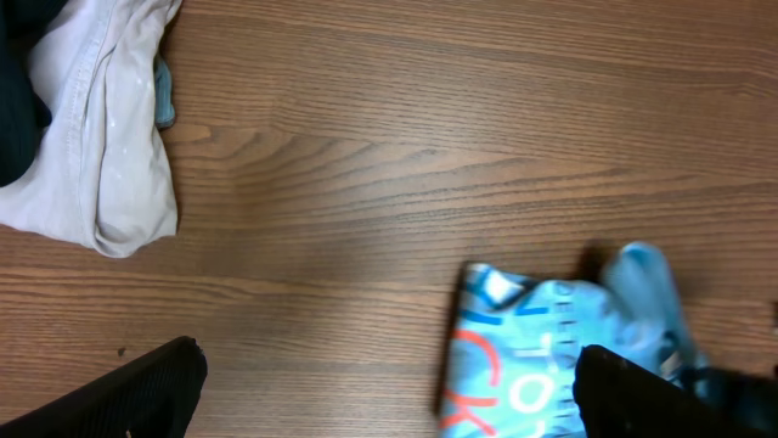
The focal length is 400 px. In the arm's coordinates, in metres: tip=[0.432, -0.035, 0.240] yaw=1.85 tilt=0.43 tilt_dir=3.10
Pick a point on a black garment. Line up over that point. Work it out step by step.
Black garment: at (26, 121)
Going straight down, the gripper lands at: (348, 244)
Gap right in the picture ≈ -0.196 m
Gap up in the picture ≈ 0.083 m
Picture right, in the arm's axes = (cos(yaw), sin(yaw)) = (cos(1.85), sin(1.85)) = (-0.276, 0.961)
Picture up, in the arm's axes = (-sin(yaw), cos(yaw)) = (-0.961, -0.276)
Move = gap right × picture right + gap up × picture up = -0.196 × (-0.276, 0.961) + 0.083 × (-0.961, -0.276) = (-0.026, -0.211) m
Goal = tip + move = (0.432, -0.035) + (-0.026, -0.211) = (0.406, -0.246) m
Length of the move = √((-0.026)² + (-0.211)²) = 0.213 m
Lined up to begin with (within 0.02 m)? 0.213 ≥ 0.02, so no
